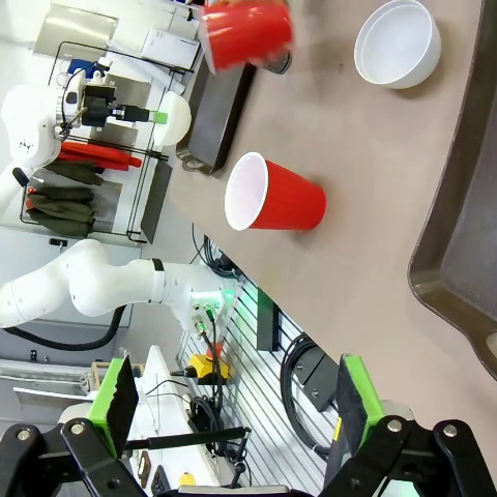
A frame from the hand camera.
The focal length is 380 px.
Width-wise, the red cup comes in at 8.1cm.
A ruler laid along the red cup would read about 13.0cm.
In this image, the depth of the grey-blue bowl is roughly 37.1cm.
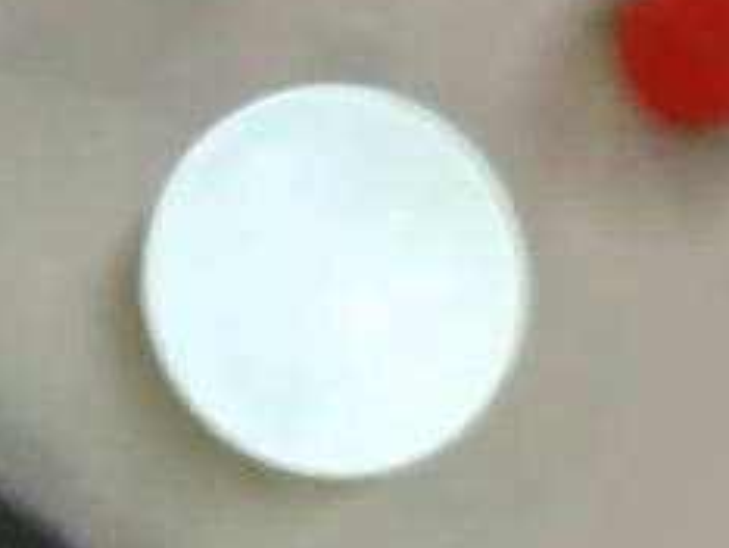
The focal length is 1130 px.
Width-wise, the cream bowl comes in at 12.8cm.
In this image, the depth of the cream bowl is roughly 35.6cm.
